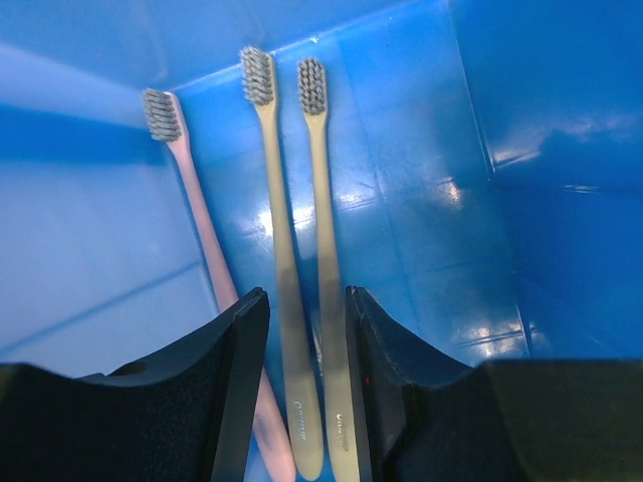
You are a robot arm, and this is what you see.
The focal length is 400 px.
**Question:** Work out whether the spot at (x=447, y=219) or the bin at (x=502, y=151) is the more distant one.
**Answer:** the spot at (x=447, y=219)

